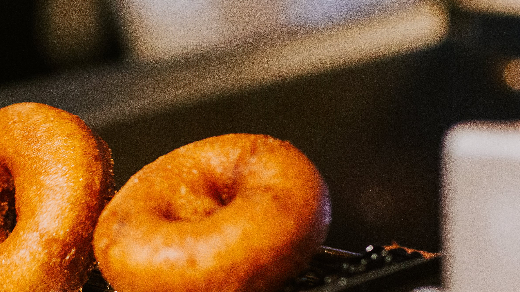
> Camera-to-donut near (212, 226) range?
Close to 17.1 inches.
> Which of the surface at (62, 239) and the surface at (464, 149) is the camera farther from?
The surface at (62, 239) is further.
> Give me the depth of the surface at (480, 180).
Around 14.9 inches.
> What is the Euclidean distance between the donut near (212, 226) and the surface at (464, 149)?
Somewhere around 3.5 inches.
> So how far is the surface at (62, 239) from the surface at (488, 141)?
Around 6.3 inches.
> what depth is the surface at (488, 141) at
About 14.9 inches.
